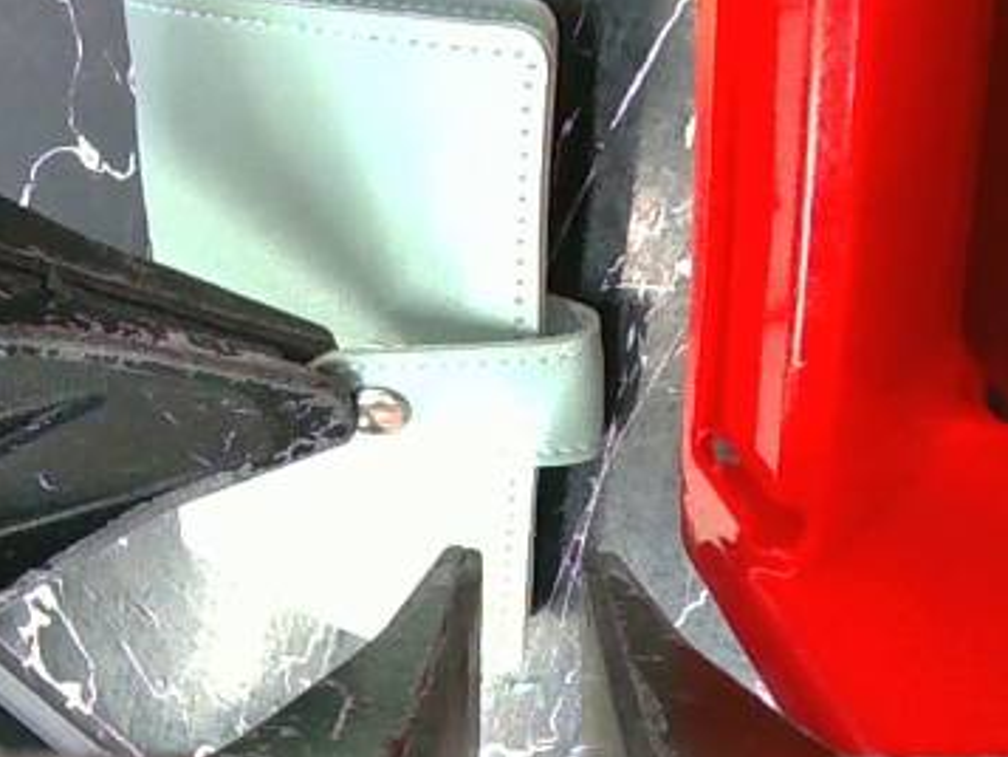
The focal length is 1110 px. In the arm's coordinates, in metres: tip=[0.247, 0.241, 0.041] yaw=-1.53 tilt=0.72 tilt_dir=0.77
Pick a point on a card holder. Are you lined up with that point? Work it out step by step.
Card holder: pixel (345, 139)
Where the gripper would land if it went straight down: (638, 497)
Gap right in the picture ~ -0.037 m
Gap up in the picture ~ 0.056 m
Picture right, in the arm's axes = (cos(yaw), sin(yaw)) = (cos(-1.53), sin(-1.53)) = (0.041, -0.999)
Picture up, in the arm's axes = (-sin(yaw), cos(yaw)) = (0.999, 0.041)
Move = gap right * picture right + gap up * picture up = -0.037 * (0.041, -0.999) + 0.056 * (0.999, 0.041) = (0.054, 0.039) m
Goal = tip + move = (0.247, 0.241) + (0.054, 0.039) = (0.301, 0.280) m
Length of the move = sqrt(0.054**2 + 0.039**2) = 0.067 m
Lined up (within 0.02 m)? 0.067 >= 0.02, so no
